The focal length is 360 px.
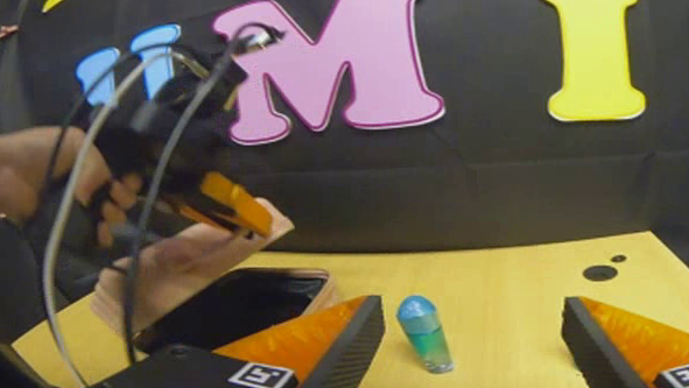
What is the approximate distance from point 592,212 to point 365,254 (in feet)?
1.443

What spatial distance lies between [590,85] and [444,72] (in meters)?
0.222

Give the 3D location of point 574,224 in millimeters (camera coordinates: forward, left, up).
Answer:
(512, -388, -64)

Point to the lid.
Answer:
(183, 270)

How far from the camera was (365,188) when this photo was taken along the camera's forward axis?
0.589 meters

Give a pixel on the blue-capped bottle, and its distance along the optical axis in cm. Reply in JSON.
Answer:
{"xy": [424, 332], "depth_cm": 29.4}

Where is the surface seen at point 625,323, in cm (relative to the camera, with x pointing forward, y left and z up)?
(8.6, -9.3, -5.5)

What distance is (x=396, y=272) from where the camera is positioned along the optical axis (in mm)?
609

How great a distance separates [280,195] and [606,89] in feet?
1.924

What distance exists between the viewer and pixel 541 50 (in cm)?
40.3

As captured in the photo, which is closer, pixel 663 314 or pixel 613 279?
pixel 663 314

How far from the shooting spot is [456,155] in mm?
516

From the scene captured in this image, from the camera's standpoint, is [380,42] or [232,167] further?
[232,167]

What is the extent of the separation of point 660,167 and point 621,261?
203mm

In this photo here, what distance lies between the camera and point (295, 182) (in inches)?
24.46

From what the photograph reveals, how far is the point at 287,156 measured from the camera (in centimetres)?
59.9

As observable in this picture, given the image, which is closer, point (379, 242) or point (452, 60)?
point (452, 60)

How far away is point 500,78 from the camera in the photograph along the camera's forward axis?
440 mm

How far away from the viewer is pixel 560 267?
18.68 inches
